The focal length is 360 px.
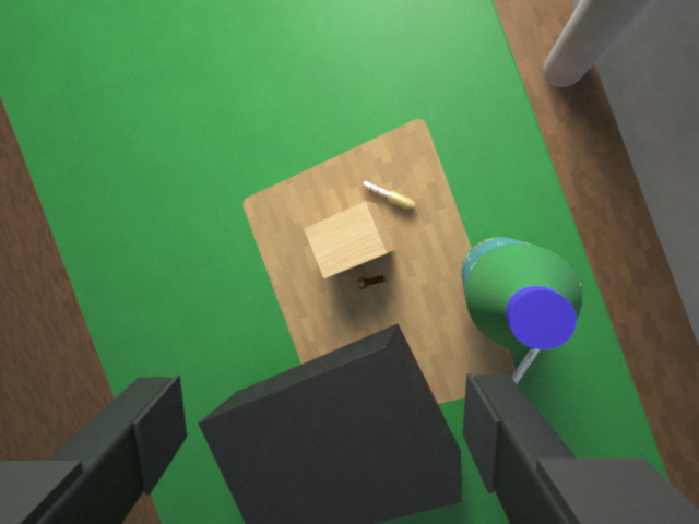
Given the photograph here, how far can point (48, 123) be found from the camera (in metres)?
0.480

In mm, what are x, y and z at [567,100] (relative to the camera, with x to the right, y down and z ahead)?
(512, -379, 850)

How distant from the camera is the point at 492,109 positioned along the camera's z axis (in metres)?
0.335

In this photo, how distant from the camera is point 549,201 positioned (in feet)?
1.083

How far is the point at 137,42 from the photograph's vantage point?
16.94 inches

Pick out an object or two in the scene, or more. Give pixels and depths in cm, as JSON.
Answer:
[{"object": "block", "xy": [348, 238], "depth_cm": 33.3}, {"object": "bolt", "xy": [370, 281], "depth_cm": 37.4}, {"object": "bottle", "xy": [529, 306], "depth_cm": 17.9}, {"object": "box", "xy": [338, 440], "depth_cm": 33.1}, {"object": "plug", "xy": [392, 197], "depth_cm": 35.6}]

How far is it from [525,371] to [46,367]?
5.758 feet

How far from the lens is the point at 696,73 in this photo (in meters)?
0.558

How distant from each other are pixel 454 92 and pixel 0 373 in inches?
79.69

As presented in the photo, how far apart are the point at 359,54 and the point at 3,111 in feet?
5.414

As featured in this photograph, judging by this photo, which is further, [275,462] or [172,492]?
[172,492]

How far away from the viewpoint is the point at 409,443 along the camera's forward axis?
1.027 ft

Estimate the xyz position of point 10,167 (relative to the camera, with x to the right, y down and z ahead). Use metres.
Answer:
(-1.272, -0.354, 1.357)

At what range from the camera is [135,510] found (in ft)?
4.493

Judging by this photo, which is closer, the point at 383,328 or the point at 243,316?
the point at 383,328

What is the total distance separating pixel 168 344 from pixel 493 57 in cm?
48.6

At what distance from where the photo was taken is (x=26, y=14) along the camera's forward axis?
47.1 cm

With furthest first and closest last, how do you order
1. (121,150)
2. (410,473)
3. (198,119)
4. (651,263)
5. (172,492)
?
(651,263), (172,492), (121,150), (198,119), (410,473)
